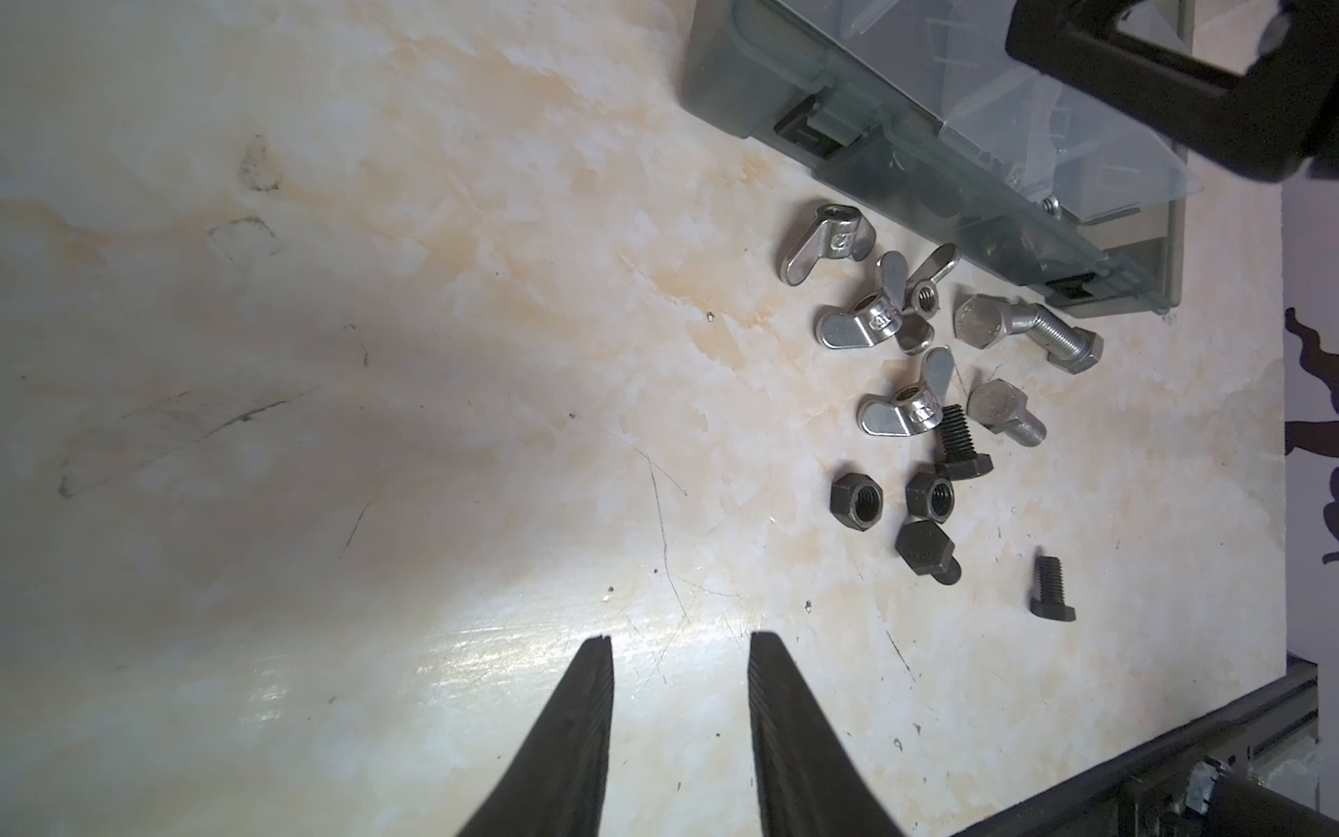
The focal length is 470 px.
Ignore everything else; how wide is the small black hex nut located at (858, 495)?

24 mm.

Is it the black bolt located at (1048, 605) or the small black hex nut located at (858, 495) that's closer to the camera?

The small black hex nut.

